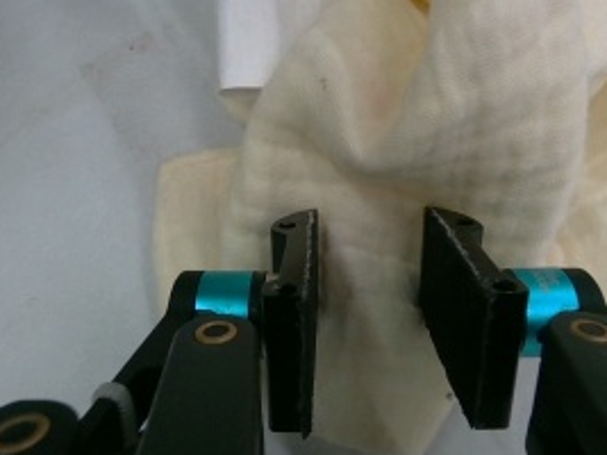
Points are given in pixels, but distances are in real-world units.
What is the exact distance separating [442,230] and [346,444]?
0.049m

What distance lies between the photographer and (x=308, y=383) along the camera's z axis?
73 millimetres

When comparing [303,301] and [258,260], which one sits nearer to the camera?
[303,301]

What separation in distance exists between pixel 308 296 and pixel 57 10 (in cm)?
14.6

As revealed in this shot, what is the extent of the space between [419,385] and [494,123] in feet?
0.188

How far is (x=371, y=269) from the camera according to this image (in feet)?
0.308

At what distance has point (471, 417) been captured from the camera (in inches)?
2.85

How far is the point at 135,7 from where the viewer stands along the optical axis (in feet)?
0.525

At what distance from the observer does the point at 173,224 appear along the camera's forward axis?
12.5 cm

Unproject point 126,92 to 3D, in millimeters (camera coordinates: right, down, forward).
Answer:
(-51, -39, 145)

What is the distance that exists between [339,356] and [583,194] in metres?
0.072

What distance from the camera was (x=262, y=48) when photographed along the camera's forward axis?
92mm

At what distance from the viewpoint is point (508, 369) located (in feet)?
0.225

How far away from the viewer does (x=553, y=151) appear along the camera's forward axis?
0.248 feet

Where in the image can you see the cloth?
[474,108]

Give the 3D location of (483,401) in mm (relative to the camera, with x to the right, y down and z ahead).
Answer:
(26, 25, 70)

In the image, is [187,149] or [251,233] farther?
[187,149]

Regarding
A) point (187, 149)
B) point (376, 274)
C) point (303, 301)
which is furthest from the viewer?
point (187, 149)
